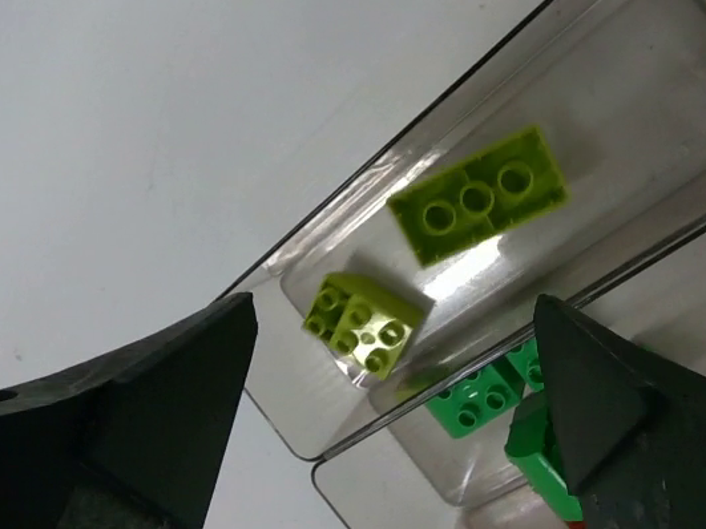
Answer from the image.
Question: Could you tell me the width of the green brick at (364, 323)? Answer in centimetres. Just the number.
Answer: 4.7

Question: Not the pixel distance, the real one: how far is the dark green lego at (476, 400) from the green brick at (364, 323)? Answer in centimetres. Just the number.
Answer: 5.9

